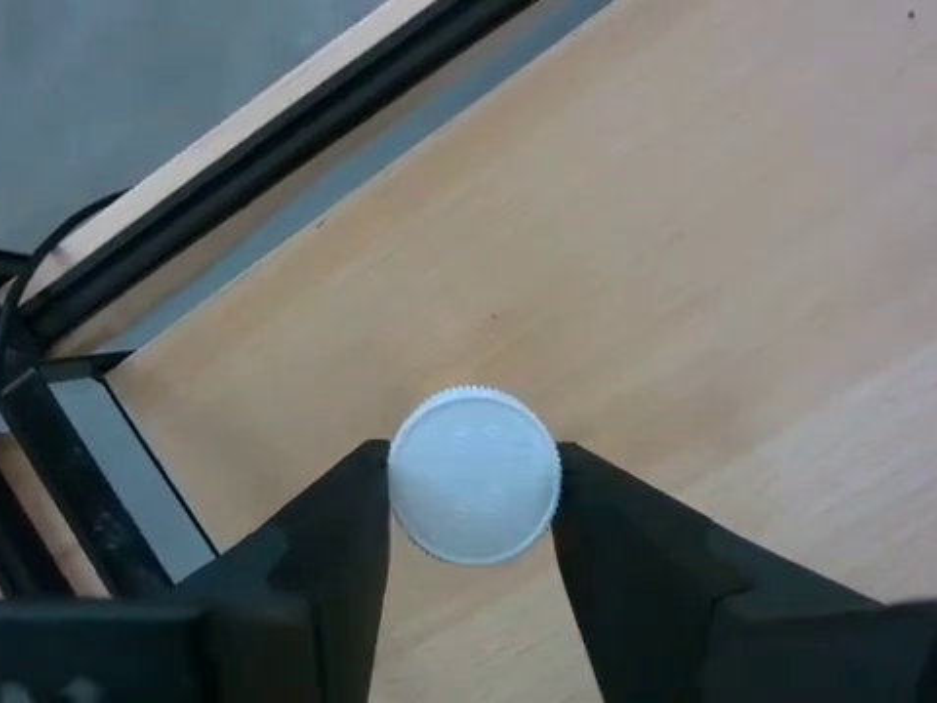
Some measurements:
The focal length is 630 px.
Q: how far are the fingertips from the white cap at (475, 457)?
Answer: About 1.4 centimeters from the white cap at (475, 457).
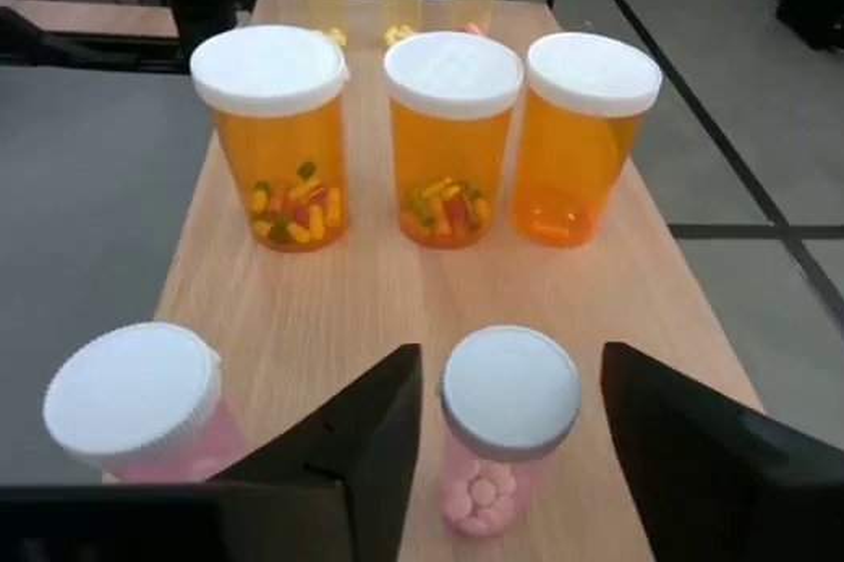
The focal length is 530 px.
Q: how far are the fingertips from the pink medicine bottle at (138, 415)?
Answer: About 7.1 centimeters from the pink medicine bottle at (138, 415).
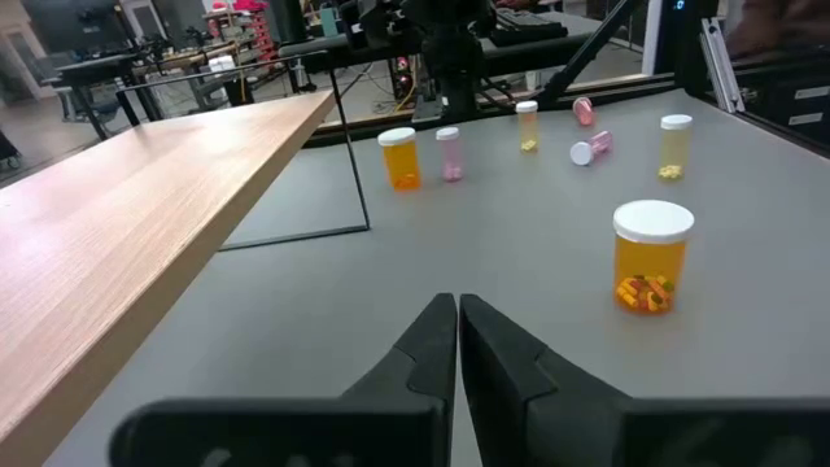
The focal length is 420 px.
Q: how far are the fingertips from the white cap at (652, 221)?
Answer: About 29.0 centimeters from the white cap at (652, 221).
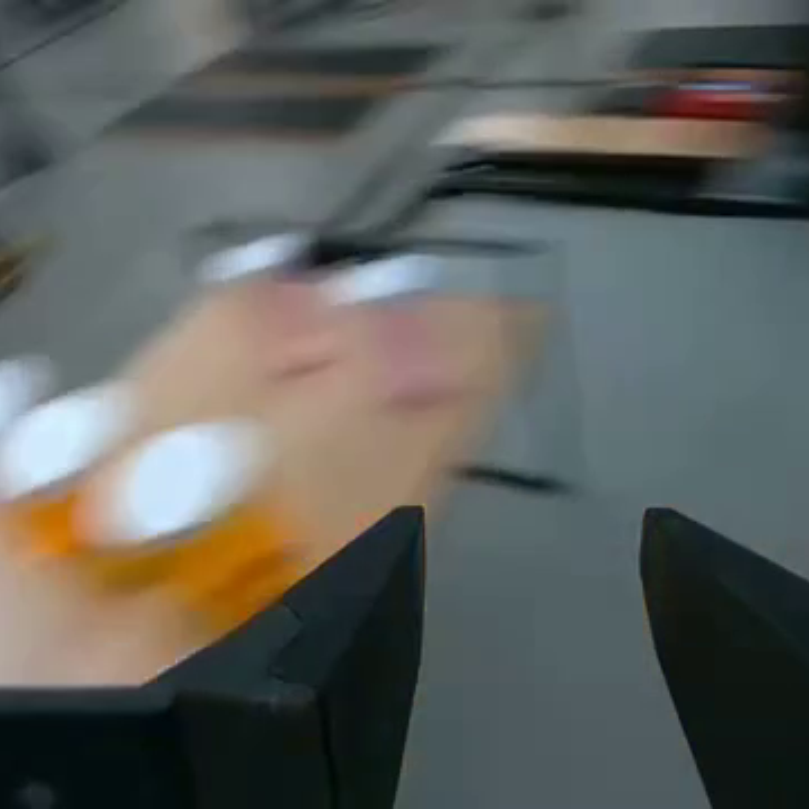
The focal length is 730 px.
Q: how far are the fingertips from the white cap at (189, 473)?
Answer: About 14.6 centimeters from the white cap at (189, 473).
